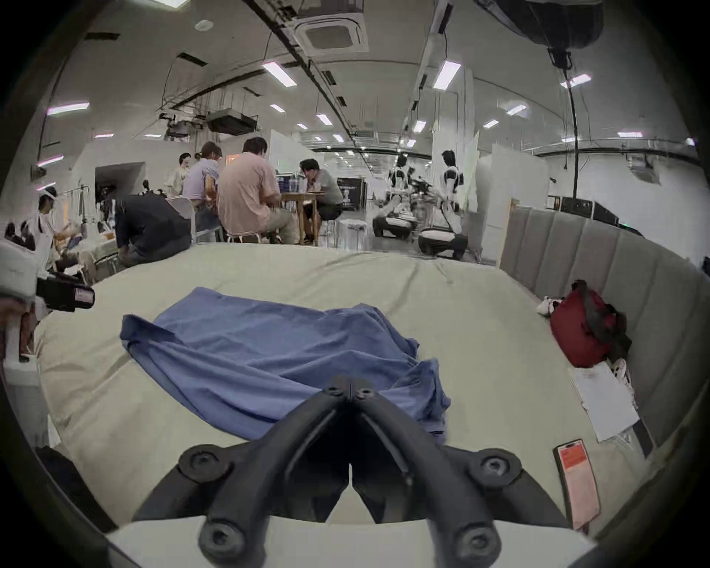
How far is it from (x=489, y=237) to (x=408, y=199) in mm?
1596

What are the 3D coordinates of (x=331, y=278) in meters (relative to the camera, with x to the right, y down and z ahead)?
(-0.076, -0.020, 0.675)

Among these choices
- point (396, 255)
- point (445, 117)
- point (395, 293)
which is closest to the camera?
point (395, 293)

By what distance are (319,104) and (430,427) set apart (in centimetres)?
792.6

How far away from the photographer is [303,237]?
2076 mm

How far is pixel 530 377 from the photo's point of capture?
11.65 inches

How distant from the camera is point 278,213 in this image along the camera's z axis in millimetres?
1648

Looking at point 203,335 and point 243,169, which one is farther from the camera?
point 243,169

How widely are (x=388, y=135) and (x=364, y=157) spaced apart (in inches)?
50.59

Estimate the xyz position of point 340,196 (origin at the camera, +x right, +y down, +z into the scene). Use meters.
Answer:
(-0.191, -1.169, 2.646)

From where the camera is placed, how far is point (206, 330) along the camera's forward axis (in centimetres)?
36.7

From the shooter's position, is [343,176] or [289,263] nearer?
[289,263]

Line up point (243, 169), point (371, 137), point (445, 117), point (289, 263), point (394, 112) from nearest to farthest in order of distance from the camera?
1. point (289, 263)
2. point (243, 169)
3. point (445, 117)
4. point (394, 112)
5. point (371, 137)

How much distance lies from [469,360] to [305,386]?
12.11 inches

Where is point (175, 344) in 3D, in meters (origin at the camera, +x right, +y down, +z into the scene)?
(-0.343, 0.116, 0.296)

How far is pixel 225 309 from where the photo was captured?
444 mm

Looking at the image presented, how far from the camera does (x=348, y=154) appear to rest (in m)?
6.98

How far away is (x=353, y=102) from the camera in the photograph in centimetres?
558.1

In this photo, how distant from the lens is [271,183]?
1400 mm

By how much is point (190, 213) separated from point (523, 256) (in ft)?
7.24

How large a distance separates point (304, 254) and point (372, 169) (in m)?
7.48

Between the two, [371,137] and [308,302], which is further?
[371,137]

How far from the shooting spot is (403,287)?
649 millimetres
